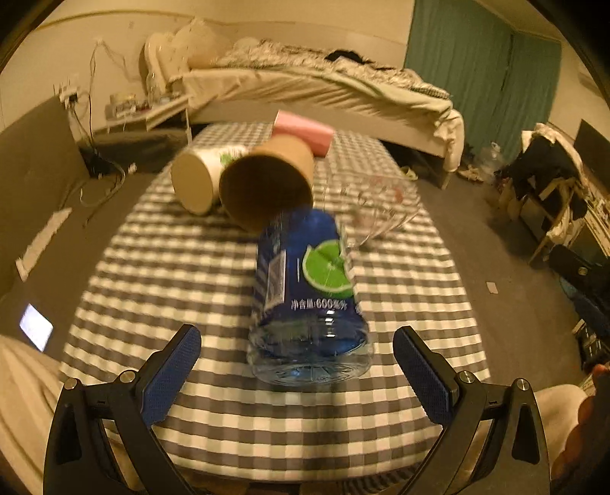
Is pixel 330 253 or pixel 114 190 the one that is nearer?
pixel 330 253

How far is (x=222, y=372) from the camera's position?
0.469ft

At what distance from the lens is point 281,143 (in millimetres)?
209

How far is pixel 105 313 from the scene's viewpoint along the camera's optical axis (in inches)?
6.01

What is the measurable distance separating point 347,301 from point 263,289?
4.6 cm

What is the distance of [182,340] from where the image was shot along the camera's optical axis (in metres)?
0.09

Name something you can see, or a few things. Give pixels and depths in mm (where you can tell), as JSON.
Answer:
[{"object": "white cup", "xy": [198, 178], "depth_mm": 211}, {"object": "pink box", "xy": [302, 135]}, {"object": "glass bowl", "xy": [371, 205]}, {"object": "blue bottle", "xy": [309, 297], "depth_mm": 114}, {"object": "checked tabletop", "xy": [160, 274], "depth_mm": 188}]

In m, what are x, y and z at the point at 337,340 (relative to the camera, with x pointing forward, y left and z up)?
(0.104, -0.019, -0.037)

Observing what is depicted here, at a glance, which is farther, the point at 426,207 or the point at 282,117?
the point at 426,207

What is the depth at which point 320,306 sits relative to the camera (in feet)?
0.36

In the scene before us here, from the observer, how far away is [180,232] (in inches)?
8.81

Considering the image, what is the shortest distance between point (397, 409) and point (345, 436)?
4.3 cm

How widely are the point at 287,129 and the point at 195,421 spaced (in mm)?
378

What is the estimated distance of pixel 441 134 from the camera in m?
1.14

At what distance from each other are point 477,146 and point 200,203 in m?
3.84

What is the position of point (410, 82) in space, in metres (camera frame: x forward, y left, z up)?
(1.029, -0.723, 1.136)

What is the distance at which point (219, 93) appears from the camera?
110.5 centimetres
